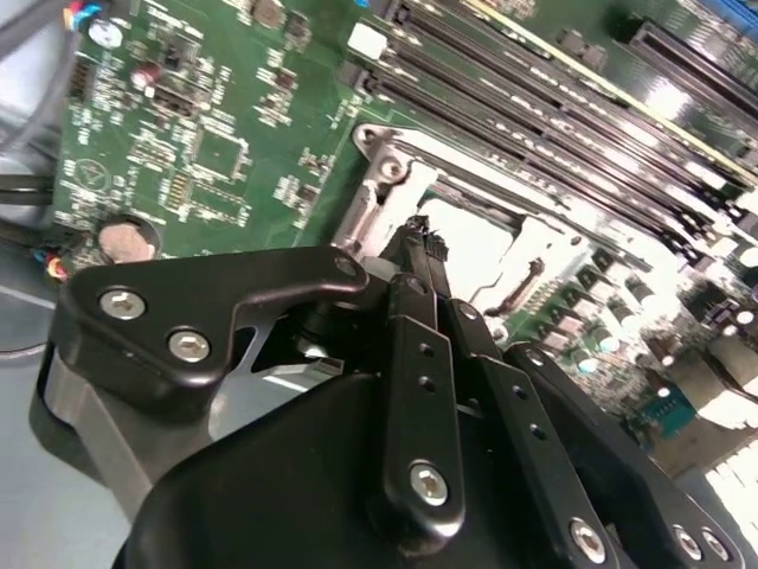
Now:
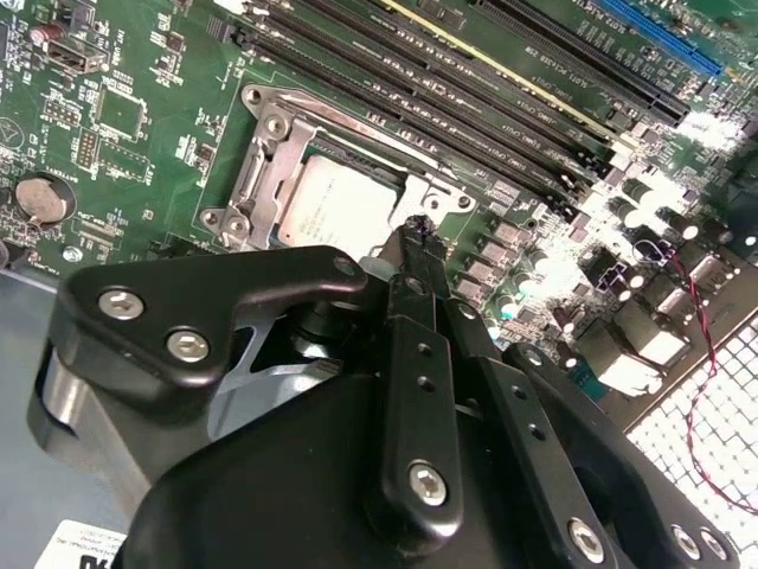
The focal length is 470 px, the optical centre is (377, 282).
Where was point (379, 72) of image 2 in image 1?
[508, 113]
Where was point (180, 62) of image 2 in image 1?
[289, 100]
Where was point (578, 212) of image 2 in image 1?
[704, 256]
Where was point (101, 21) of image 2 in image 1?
[203, 58]
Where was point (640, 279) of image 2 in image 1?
[749, 314]
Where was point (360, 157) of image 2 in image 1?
[475, 198]
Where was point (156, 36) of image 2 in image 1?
[265, 73]
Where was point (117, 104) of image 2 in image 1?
[215, 145]
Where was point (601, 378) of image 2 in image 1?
[700, 411]
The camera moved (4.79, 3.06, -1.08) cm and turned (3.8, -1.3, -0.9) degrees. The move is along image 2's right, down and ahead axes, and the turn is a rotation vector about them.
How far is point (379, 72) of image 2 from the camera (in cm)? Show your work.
Same point in image 1: (508, 113)
Lens distortion: small
Corrected for the turn = (508, 113) rotated by (-3.8, 1.3, 0.9) degrees = (519, 149)
Disparity in x = 519 − 379 = 140 px
Pixels from centre = 519 − 377 = 142 px
Depth = (focal length × move right − pixels from centre × move ahead) ÷ disparity = (470 × 4.79 − 142 × (-1.08)) ÷ 140 = (2251.3 − (-153.36)) ÷ 140 = 2404.66 ÷ 140 = 17.2 cm
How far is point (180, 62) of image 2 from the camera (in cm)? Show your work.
Same point in image 1: (289, 100)
Lens distortion: small
Corrected for the turn = (289, 100) rotated by (-3.8, 1.3, 0.9) degrees = (304, 134)
Disparity in x = 304 − 180 = 124 px
Pixels from centre = 304 − 377 = -73 px
Depth = (focal length × move right − pixels from centre × move ahead) ÷ disparity = (470 × 4.79 − (-73) × (-1.08)) ÷ 124 = (2251.3 − 78.84) ÷ 124 = 2172.46 ÷ 124 = 17.5 cm
